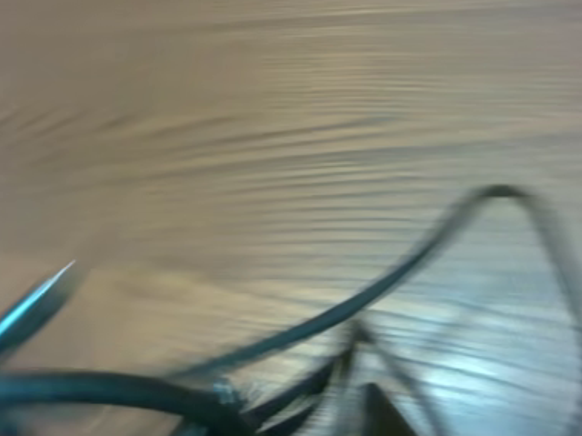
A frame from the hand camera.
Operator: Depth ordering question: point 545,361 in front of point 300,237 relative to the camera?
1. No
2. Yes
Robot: 2.
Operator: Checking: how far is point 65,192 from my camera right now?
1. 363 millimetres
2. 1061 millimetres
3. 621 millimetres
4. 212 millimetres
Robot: 1.
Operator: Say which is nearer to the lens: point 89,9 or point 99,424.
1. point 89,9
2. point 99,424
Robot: 2.
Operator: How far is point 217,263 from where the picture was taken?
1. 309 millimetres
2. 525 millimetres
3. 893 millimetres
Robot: 1.
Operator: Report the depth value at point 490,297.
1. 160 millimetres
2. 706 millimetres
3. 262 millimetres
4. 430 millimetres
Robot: 3.
